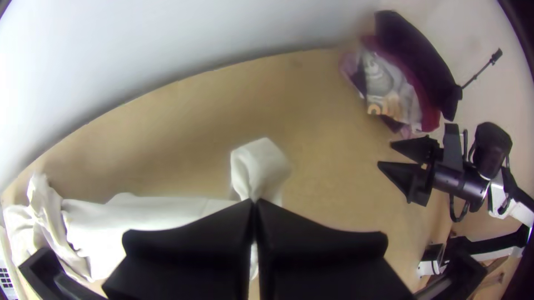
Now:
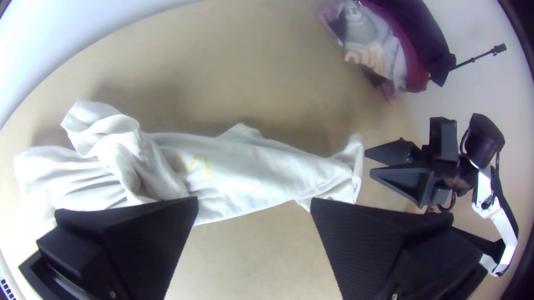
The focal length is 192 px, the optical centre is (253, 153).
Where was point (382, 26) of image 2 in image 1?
[397, 74]
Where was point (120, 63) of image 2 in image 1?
[167, 123]
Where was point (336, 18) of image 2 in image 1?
[355, 71]
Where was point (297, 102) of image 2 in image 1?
[333, 160]
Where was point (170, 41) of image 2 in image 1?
[215, 105]
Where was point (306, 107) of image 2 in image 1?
[340, 164]
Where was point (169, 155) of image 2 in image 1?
hidden
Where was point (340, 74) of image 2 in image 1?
[364, 127]
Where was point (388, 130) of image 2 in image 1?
hidden
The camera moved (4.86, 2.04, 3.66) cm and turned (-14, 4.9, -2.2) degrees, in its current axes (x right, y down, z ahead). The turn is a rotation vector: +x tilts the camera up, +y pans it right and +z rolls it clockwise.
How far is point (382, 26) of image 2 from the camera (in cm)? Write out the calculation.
Same point in image 1: (397, 74)
Lens distortion: too large to triangulate
Depth ≈ 28.3 cm
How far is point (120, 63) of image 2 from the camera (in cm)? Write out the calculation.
Same point in image 1: (167, 123)
Lens distortion: too large to triangulate
Depth ≈ 23.0 cm
